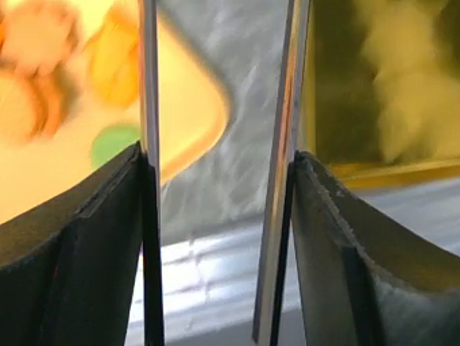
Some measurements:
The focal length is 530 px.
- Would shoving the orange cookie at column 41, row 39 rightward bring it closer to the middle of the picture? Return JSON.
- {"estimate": "yes"}
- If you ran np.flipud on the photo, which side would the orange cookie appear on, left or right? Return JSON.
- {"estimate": "left"}
